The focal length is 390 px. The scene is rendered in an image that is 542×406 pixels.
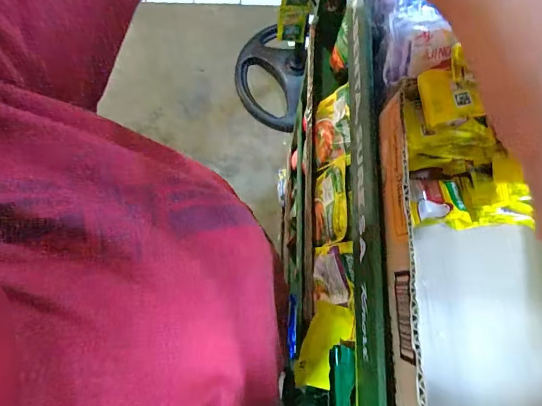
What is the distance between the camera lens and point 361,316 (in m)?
0.283

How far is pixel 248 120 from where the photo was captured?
145.1 centimetres

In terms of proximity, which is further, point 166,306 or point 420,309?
point 420,309

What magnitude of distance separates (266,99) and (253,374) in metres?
1.270

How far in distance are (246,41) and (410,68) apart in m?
1.354

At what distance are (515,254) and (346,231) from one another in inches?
7.78

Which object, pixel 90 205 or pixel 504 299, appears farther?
pixel 504 299

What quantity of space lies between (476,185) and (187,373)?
0.773ft

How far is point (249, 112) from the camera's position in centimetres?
145.3

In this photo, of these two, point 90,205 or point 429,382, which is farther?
point 429,382

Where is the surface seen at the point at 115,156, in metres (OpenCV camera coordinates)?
(-0.089, -0.027, 0.222)

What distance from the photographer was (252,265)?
30.0cm

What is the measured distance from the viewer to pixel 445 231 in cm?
28.6

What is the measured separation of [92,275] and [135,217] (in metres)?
0.040

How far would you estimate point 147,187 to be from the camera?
237mm

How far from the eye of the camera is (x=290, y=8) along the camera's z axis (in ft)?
2.484

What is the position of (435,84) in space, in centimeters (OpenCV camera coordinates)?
(10.2, -7.4, 24.0)

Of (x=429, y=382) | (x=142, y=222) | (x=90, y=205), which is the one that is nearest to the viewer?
(x=90, y=205)

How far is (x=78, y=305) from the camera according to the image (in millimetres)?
203

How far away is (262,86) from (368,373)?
1.303m

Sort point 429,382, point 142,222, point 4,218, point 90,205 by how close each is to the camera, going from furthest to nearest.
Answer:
point 429,382 > point 142,222 > point 90,205 > point 4,218

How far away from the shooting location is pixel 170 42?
4.490 feet

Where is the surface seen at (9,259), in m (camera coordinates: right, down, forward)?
(-0.123, 0.026, 0.181)
